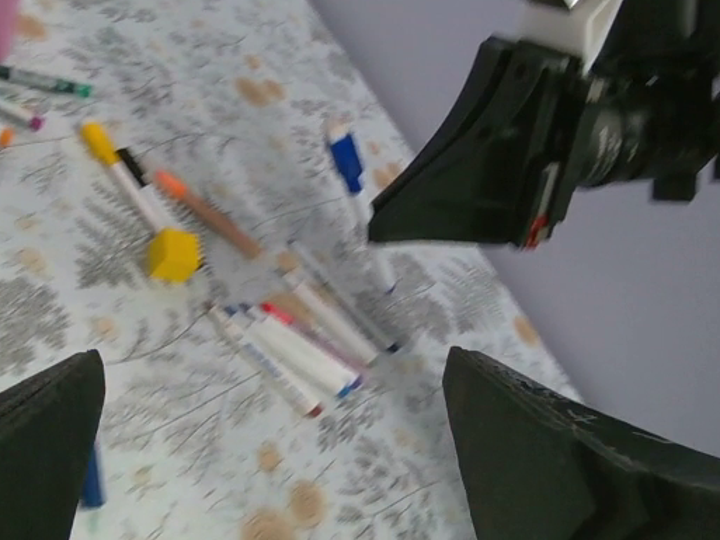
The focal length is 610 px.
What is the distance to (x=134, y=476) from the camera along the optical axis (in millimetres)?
312

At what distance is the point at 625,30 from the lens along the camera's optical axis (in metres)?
0.354

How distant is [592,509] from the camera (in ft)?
0.270

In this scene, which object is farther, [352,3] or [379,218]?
[352,3]

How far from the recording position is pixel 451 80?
785 millimetres

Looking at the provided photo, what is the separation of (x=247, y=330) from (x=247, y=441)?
0.259ft

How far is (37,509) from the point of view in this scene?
0.100m

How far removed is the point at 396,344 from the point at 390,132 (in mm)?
345

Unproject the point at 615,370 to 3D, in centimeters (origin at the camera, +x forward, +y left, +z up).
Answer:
(74.0, -29.3, -11.8)

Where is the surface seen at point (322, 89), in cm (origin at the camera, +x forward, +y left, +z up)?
(72.1, 4.7, 21.4)

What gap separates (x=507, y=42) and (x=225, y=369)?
10.14 inches

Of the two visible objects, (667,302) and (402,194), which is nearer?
(402,194)

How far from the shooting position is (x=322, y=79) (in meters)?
0.737

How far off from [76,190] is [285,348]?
7.15 inches

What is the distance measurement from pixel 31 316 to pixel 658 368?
655mm

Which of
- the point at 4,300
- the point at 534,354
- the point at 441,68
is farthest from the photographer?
the point at 441,68

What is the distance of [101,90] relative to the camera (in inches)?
18.07

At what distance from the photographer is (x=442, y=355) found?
1.921 feet

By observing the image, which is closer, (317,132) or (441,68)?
(317,132)

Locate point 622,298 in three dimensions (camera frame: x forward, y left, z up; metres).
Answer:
(0.722, -0.293, -0.033)

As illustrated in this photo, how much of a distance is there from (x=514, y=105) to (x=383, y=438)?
26.9 cm

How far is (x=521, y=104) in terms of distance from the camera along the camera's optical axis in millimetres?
308

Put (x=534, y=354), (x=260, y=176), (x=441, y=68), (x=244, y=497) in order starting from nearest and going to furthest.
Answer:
(x=244, y=497), (x=260, y=176), (x=534, y=354), (x=441, y=68)
